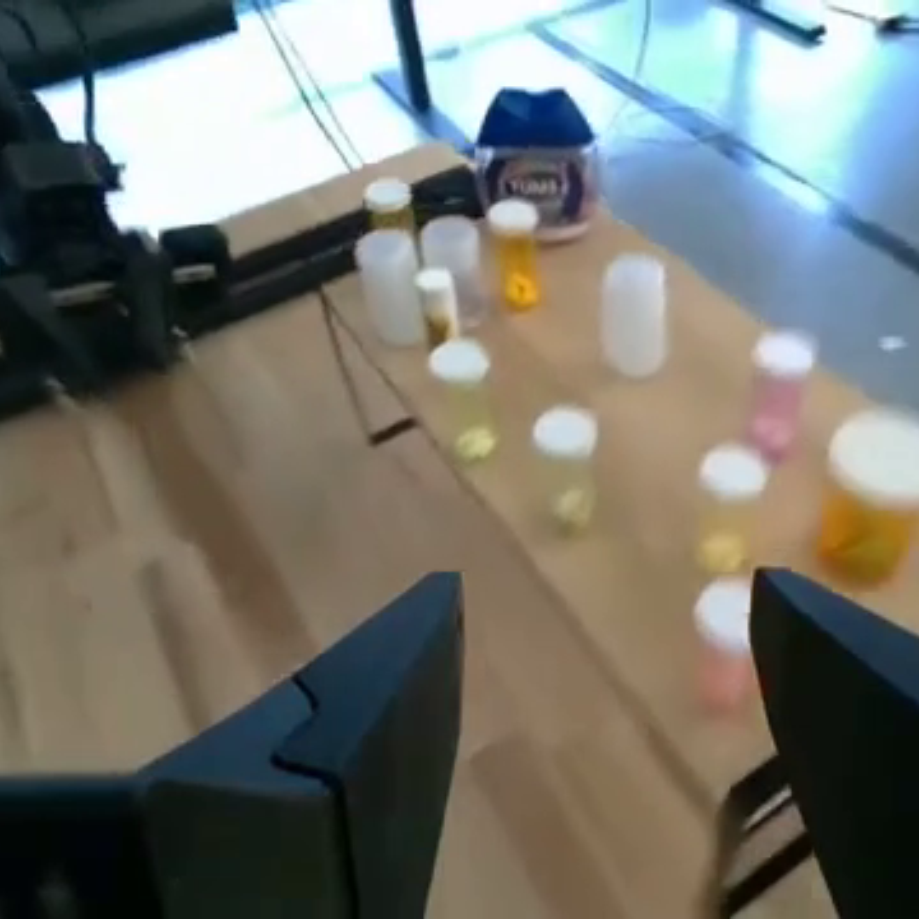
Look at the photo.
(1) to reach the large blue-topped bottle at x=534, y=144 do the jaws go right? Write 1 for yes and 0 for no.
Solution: 0
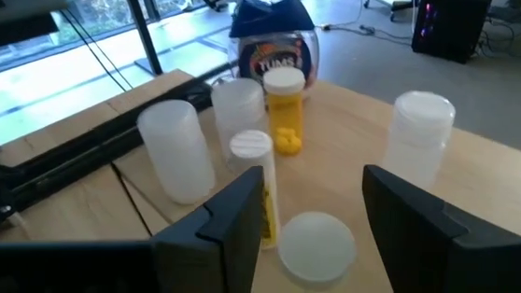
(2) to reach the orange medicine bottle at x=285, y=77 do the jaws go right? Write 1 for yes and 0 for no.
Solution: 0
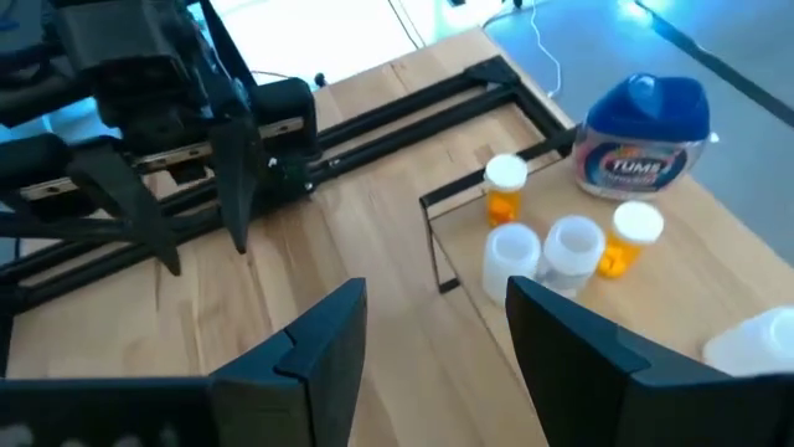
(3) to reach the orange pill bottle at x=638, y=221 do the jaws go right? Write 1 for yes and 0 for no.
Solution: 1
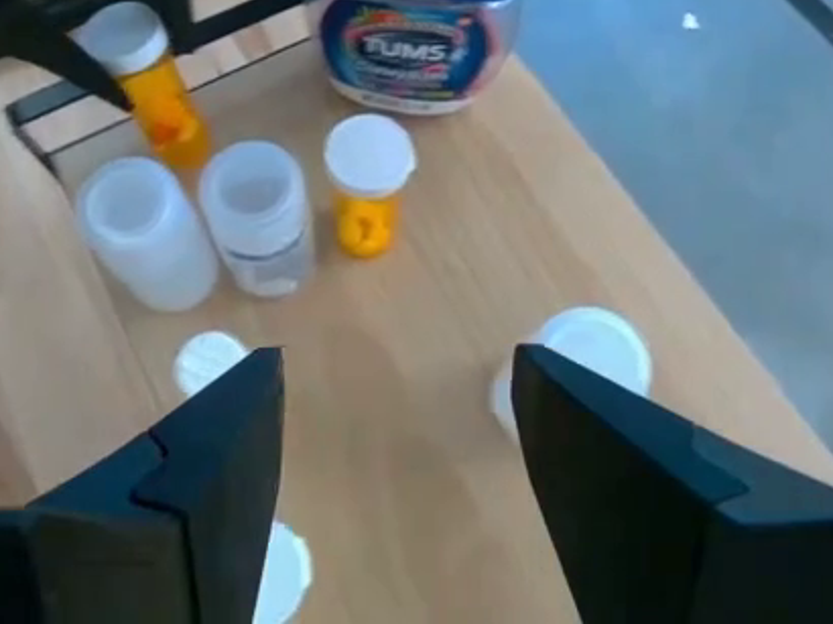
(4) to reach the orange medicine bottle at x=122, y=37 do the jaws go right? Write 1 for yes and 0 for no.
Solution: 0
